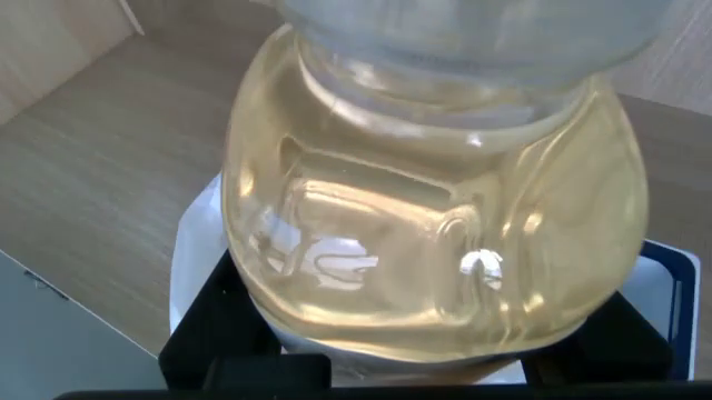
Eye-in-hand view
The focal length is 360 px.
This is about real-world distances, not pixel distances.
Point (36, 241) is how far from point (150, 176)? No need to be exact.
around 12cm
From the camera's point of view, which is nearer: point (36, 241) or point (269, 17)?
point (36, 241)
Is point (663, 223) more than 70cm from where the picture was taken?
no
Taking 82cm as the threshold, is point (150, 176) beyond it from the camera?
no
